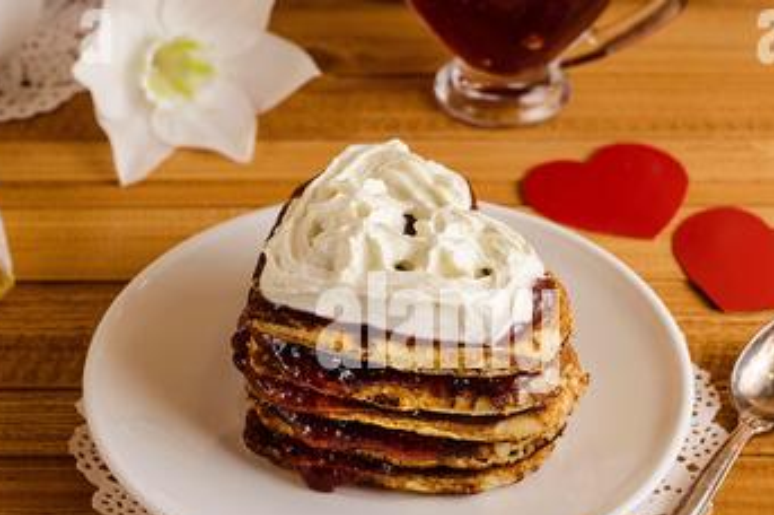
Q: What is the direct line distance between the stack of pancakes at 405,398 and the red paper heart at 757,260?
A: around 20 centimetres
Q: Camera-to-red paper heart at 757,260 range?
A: around 77 centimetres
